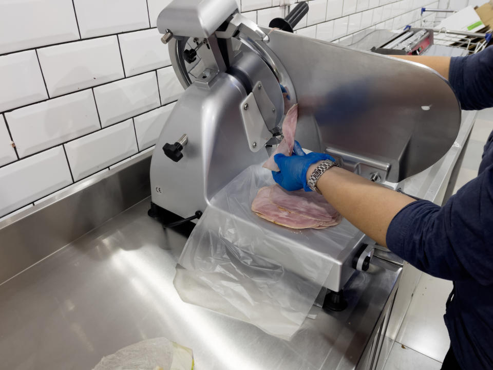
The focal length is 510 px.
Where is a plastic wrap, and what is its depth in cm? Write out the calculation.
Location: (256, 260)
Endpoints: (189, 238), (323, 283)
Size in the image = √((323 − 189)² + (283 − 238)²) = 141 px
Real size ≈ 27.3 cm
Depth = focal length × real size / size in the image = 510 × 27.3 / 141 = 98.7 cm
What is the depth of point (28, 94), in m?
1.03
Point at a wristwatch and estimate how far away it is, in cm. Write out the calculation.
Location: (319, 173)
Endpoints: (309, 187), (330, 160)
Size in the image = √((330 − 309)² + (187 − 160)²) = 34 px
Real size ≈ 6.3 cm
Depth = focal length × real size / size in the image = 510 × 6.3 / 34 = 94.5 cm
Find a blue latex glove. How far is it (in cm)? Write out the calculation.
Location: (296, 168)
Endpoints: (276, 182), (322, 153)
Size in the image = √((322 − 276)² + (182 − 153)²) = 54 px
Real size ≈ 10.7 cm
Depth = focal length × real size / size in the image = 510 × 10.7 / 54 = 101.1 cm
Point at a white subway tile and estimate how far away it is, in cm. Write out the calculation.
Location: (52, 122)
Endpoints: (12, 135), (95, 107)
Size in the image = √((95 − 12)² + (135 − 107)²) = 88 px
Real size ≈ 18.6 cm
Depth = focal length × real size / size in the image = 510 × 18.6 / 88 = 107.8 cm
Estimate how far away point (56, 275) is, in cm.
105.6
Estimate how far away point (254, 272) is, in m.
1.01
